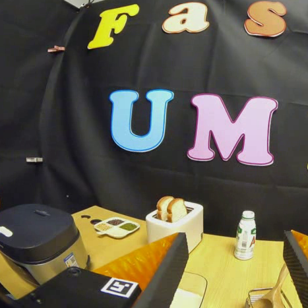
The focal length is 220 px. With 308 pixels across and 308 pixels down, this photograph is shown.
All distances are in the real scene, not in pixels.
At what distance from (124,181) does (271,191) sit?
662mm

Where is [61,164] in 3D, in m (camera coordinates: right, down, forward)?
(-0.538, 0.072, 1.115)

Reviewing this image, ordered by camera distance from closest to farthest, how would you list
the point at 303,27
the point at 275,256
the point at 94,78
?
the point at 275,256 → the point at 303,27 → the point at 94,78

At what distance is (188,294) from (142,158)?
0.670m

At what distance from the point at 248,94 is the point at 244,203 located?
0.529 m

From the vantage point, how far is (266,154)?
2.493 feet

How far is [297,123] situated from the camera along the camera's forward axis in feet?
2.299

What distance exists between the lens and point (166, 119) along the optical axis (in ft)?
2.998

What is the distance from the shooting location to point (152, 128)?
0.936 metres

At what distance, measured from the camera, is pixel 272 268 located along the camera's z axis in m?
0.493

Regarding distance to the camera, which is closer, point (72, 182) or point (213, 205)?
point (213, 205)

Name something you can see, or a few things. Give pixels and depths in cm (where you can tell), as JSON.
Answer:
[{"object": "cooker", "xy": [33, 241]}, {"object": "spoon", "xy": [274, 296], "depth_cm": 29.6}]

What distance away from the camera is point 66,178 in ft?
3.661

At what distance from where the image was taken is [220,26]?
0.802 m

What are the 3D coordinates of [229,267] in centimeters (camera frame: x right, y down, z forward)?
(19.4, 41.2, 55.0)

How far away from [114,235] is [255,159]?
661mm

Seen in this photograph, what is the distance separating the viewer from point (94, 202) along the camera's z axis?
1.098 metres

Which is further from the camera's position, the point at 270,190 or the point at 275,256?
the point at 270,190
